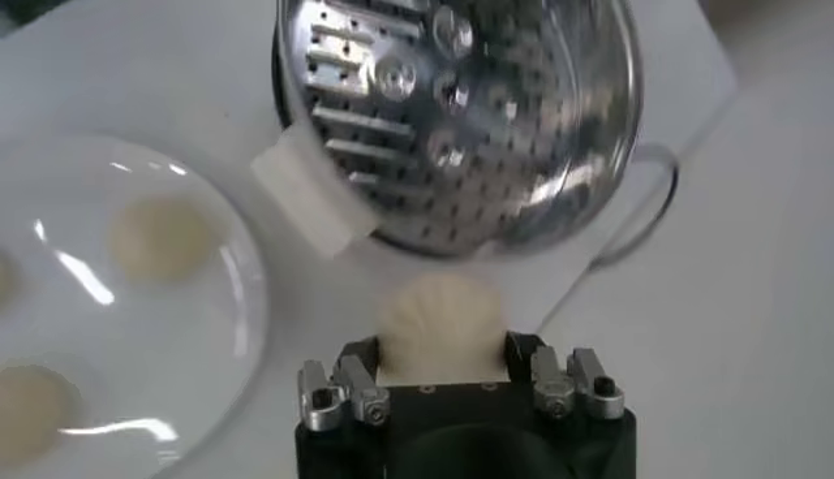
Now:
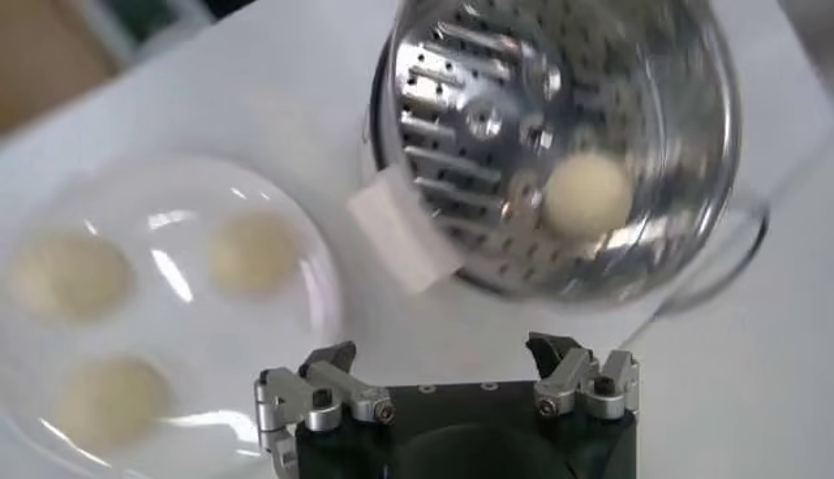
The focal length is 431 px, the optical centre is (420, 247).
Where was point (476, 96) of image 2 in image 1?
[385, 55]
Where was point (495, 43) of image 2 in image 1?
[402, 1]
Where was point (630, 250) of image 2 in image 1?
[553, 204]
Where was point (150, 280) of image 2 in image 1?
[42, 278]
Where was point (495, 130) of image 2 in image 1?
[408, 89]
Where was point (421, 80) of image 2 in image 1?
[326, 38]
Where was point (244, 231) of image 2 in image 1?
[150, 215]
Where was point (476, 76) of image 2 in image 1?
[384, 34]
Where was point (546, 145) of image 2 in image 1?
[462, 102]
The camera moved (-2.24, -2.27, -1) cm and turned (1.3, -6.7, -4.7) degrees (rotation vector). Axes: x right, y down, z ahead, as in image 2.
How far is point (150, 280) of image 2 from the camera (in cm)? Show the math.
Same point in image 1: (42, 278)
Lens distortion: small
With the camera's turn undone = (42, 278) rotated by (-1.3, 6.7, 4.7) degrees = (121, 258)
Parallax in x = 121 - 150 = -29 px
Pixels from centre = 121 - 420 = -299 px
Depth = (focal length * move right - pixels from centre * move ahead) / parallax = (431 * (-2.24) - (-299) * (-1)) / (-29) = (-965.44 - 299) / (-29) = -1264.44 / (-29) = 43.6 cm
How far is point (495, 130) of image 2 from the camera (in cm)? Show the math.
Same point in image 1: (408, 89)
Lens distortion: small
With the camera's turn undone = (408, 89) rotated by (-1.3, 6.7, 4.7) degrees = (471, 101)
Parallax in y = 101 - 130 = -29 px
Pixels from centre = 101 - 247 = -146 px
Depth = (focal length * move down - pixels from centre * move ahead) / parallax = (431 * (-2.27) - (-146) * (-1)) / (-29) = (-978.37 - 146) / (-29) = -1124.37 / (-29) = 38.8 cm
